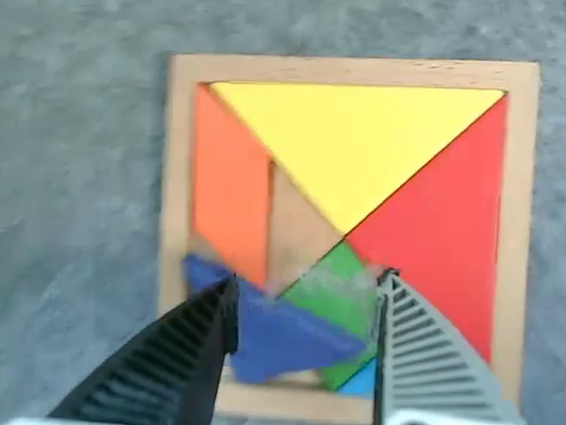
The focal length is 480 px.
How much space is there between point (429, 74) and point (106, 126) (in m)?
0.12

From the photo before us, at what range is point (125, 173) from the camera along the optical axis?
17.5cm

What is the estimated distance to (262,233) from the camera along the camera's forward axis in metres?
0.16

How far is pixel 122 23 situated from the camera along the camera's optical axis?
175mm

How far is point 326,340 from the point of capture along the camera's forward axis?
0.532 ft

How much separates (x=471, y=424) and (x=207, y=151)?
119 millimetres

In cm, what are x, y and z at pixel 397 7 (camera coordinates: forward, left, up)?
(16.8, -3.9, 7.0)

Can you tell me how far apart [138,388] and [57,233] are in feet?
0.36

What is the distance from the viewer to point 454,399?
0.275ft

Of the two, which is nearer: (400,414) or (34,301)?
(400,414)

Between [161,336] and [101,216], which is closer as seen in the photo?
[161,336]

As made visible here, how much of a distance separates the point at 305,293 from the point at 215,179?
50 mm

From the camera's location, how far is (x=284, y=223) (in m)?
0.16

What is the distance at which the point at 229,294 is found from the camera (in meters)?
0.12

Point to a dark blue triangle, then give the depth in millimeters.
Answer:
(273,334), 163 millimeters

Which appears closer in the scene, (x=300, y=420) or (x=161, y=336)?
(x=161, y=336)

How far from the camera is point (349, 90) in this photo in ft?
0.54

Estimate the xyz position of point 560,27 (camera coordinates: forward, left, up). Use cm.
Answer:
(16.5, -9.2, 6.2)
